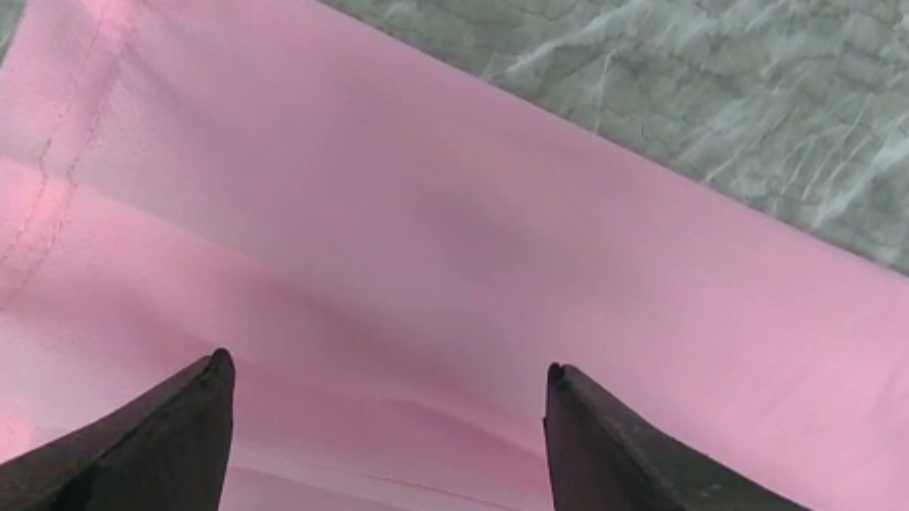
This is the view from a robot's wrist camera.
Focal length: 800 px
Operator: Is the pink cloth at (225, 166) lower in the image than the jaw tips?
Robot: No.
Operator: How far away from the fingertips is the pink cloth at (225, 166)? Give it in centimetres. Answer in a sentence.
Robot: The distance from the fingertips to the pink cloth is 7.7 cm.
